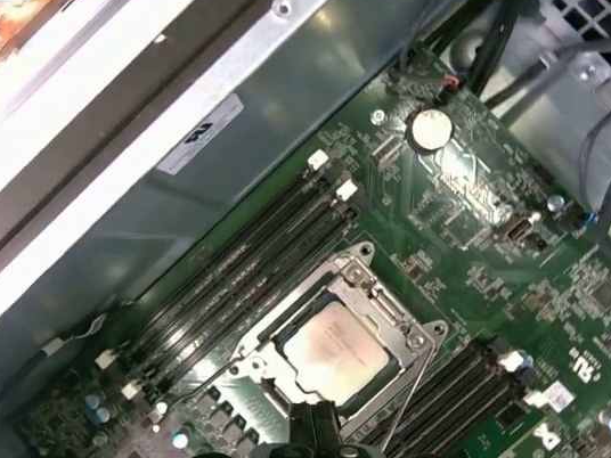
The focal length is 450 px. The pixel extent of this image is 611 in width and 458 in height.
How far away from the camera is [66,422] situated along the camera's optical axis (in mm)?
237

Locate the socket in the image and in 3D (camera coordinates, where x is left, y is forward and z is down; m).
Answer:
(379, 295), at (-0.037, 0.230, 0.034)

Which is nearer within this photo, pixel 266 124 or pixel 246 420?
pixel 266 124

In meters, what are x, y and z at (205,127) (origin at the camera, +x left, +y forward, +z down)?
(0.028, 0.127, -0.029)

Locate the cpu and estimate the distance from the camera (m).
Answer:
(334, 353), 0.228 m

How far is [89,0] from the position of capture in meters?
0.26

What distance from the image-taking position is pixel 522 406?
0.22 metres

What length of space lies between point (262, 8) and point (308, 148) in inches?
5.90

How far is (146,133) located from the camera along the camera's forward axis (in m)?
0.09

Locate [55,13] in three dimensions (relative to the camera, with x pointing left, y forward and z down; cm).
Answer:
(14.8, 26.3, -12.8)

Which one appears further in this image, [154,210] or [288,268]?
[288,268]

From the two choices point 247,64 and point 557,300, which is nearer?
point 247,64

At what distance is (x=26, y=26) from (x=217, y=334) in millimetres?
213

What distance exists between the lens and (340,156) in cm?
23.9

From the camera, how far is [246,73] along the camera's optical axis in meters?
0.09

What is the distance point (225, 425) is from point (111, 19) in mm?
240

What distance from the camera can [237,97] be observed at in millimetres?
127

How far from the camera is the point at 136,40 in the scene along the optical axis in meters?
0.26
